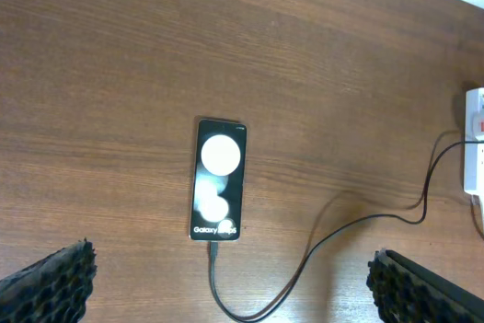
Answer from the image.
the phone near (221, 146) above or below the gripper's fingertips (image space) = above
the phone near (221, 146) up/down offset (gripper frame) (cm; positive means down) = 9.9
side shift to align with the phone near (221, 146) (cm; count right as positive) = -2.5
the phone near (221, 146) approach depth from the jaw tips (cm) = 31.3
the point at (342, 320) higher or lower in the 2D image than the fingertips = lower
